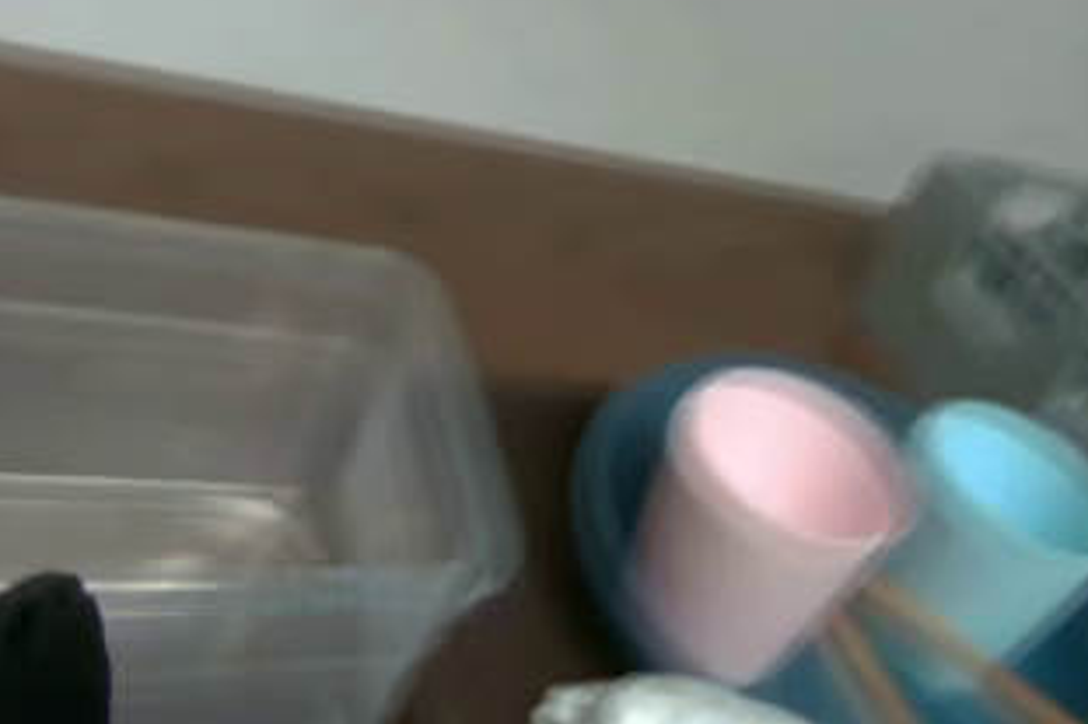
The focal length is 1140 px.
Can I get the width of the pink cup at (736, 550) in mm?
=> 68 millimeters
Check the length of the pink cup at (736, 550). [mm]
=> 98 millimeters
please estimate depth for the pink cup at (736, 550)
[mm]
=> 330 millimeters
